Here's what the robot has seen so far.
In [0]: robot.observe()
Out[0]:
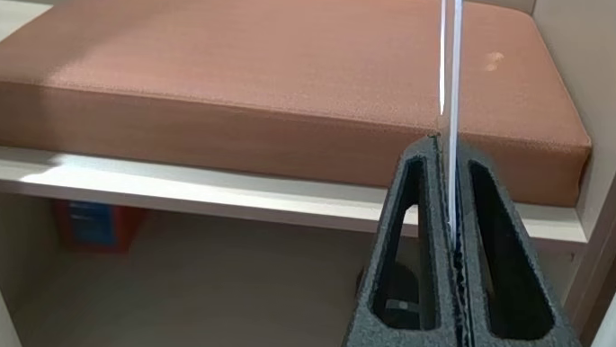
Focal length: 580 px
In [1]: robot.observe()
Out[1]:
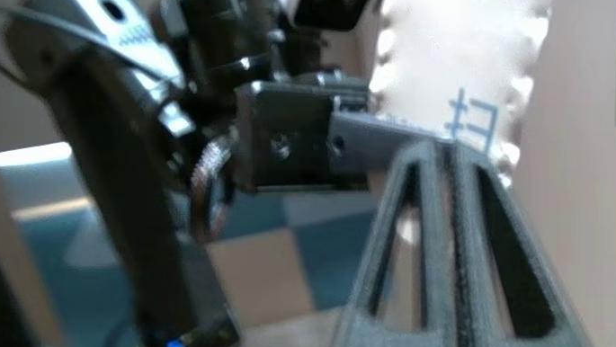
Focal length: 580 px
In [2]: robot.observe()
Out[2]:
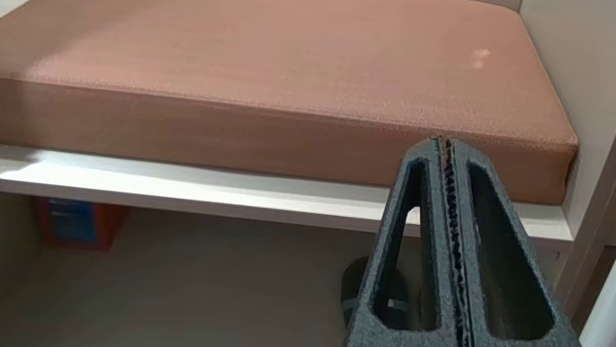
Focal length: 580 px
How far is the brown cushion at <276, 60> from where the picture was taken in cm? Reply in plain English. Approximately 68.2 centimeters.
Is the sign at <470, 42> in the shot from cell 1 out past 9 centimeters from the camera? yes
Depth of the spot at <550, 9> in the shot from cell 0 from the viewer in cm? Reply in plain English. It's about 82.1 centimeters away.
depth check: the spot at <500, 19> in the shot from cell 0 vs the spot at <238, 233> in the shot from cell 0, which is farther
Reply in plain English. The spot at <238, 233> in the shot from cell 0, by depth.
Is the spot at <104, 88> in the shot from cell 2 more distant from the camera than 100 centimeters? no
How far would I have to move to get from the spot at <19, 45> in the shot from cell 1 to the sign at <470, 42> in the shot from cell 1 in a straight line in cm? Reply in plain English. Around 40.0 centimeters, point to point.
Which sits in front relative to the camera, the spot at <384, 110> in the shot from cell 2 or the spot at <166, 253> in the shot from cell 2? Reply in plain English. The spot at <384, 110> in the shot from cell 2 is the nearer one.
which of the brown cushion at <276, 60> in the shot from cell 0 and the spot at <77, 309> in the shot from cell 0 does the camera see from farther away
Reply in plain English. The spot at <77, 309> in the shot from cell 0.
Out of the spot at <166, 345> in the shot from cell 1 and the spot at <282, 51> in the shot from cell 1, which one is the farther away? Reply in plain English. The spot at <166, 345> in the shot from cell 1 lies farther out.
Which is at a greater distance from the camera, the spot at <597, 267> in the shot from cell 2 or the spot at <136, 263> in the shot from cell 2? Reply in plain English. The spot at <136, 263> in the shot from cell 2.
